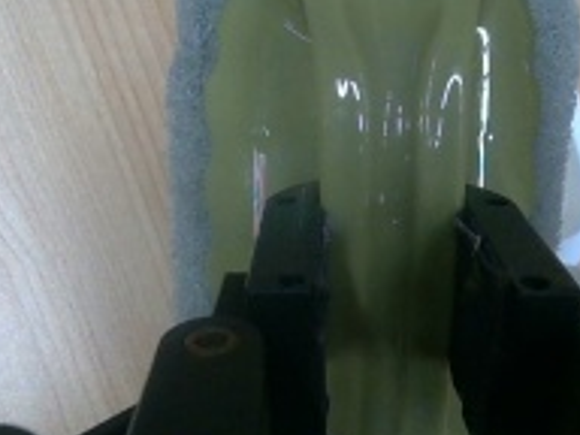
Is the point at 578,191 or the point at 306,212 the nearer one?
the point at 306,212

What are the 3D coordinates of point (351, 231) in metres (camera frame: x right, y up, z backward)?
(0.009, -0.002, -0.093)

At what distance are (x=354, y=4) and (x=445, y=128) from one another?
0.022 meters

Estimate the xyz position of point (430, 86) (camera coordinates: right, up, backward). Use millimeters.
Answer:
(20, 19, -92)

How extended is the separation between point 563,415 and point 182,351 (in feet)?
0.149

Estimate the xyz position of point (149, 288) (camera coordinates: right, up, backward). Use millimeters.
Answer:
(-44, -22, -208)

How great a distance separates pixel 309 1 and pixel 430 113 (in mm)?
23

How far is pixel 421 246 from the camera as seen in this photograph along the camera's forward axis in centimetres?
9.4

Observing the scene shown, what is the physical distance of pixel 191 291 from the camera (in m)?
0.127

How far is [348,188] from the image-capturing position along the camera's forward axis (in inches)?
3.65

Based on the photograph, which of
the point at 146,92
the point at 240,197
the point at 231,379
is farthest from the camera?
the point at 146,92

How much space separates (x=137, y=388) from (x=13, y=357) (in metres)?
0.038

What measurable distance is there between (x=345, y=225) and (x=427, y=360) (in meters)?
0.023

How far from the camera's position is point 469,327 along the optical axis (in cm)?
8.7

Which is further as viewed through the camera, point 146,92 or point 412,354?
point 146,92

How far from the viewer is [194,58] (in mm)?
107

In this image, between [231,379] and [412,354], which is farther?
[412,354]

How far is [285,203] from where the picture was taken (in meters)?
0.095

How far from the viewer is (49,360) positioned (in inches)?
8.01

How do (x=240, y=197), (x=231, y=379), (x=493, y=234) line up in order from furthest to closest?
(x=240, y=197) → (x=493, y=234) → (x=231, y=379)

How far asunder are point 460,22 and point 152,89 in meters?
0.131

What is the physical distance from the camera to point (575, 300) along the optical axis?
0.243ft

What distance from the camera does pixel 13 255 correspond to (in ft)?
0.654
